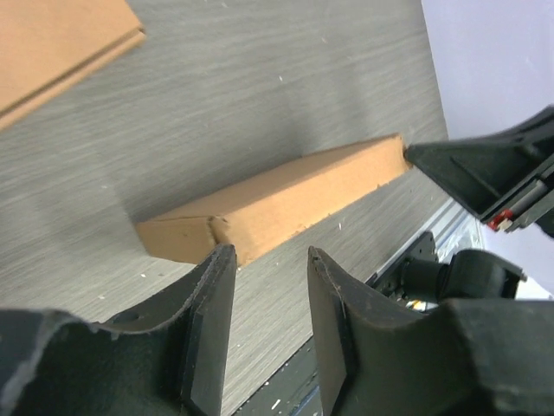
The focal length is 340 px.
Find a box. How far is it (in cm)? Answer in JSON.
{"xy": [258, 212], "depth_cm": 19.1}
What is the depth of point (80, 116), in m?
0.251
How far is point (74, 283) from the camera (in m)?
0.249
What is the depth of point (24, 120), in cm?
23.0
